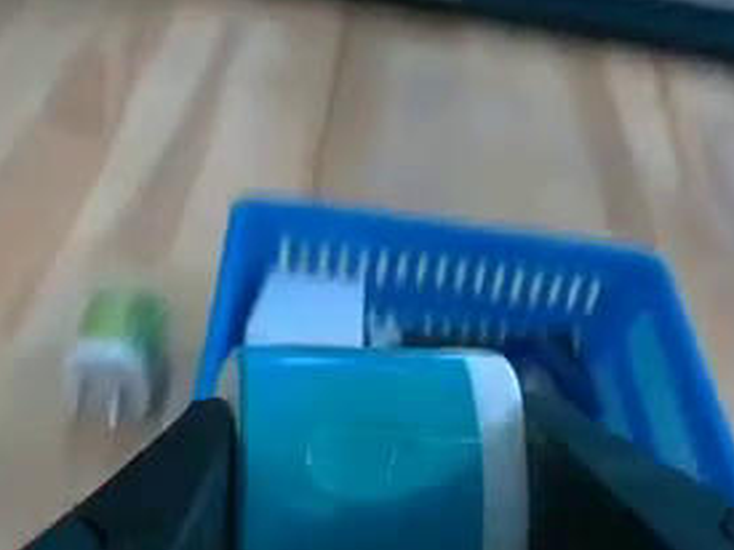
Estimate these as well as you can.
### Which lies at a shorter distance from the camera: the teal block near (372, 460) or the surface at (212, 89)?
the teal block near (372, 460)

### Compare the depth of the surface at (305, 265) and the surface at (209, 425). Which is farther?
the surface at (305, 265)

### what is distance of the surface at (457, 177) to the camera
17.2 inches

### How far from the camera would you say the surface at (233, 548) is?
3.7 inches

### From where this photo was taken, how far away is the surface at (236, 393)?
4.1 inches

